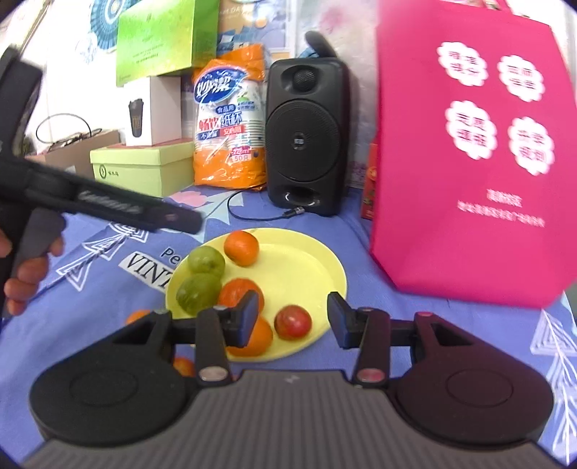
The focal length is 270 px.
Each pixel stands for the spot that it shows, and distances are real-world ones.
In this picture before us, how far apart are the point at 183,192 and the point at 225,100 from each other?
0.19m

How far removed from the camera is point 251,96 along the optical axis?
434 mm

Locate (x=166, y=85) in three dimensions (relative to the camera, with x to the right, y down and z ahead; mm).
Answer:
(-263, -307, 463)

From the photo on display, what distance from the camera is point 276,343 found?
20.9 centimetres

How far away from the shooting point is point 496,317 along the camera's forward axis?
219 mm

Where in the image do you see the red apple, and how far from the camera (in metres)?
(293, 322), 0.209 metres

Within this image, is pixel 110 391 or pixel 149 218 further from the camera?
pixel 149 218

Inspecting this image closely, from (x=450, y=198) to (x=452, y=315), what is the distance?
12.0 centimetres

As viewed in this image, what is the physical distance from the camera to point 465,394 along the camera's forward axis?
42 millimetres

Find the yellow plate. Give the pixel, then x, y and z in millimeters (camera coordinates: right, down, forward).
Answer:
(317, 263), at (31, 37, 304)

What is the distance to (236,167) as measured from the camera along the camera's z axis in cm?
45.5

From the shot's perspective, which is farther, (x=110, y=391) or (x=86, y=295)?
(x=86, y=295)

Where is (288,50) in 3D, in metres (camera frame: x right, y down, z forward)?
(-0.005, -0.330, 0.411)

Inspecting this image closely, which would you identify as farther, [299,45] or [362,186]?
[362,186]

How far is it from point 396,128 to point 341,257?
6.17 inches

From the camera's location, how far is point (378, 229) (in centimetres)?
24.7

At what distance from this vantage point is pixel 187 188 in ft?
1.62

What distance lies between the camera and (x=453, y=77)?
0.784ft

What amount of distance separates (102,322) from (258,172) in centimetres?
34.5
